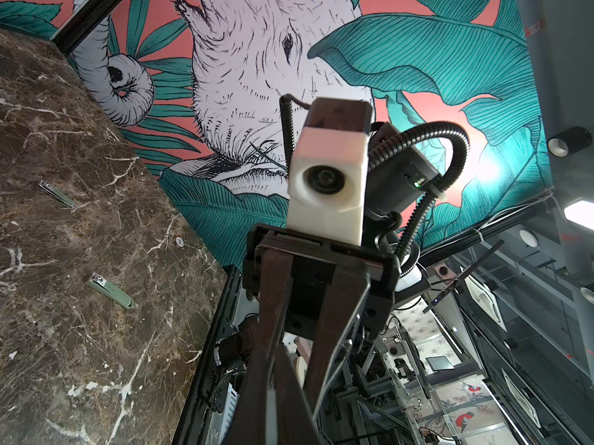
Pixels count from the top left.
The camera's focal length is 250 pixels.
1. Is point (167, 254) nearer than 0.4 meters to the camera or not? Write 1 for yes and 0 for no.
0
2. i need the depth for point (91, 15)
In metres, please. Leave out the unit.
0.541
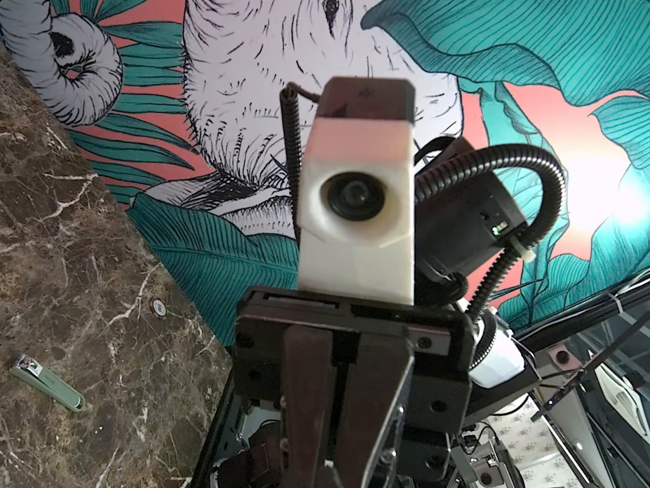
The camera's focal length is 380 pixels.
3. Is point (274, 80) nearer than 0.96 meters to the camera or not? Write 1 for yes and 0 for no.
1
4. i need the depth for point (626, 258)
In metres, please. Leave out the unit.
0.717
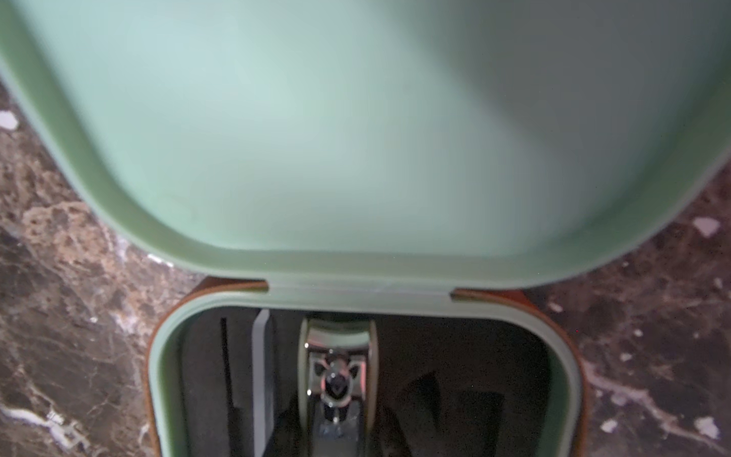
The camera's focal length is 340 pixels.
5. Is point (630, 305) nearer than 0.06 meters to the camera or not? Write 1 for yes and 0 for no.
0
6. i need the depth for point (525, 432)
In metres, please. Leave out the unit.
0.108
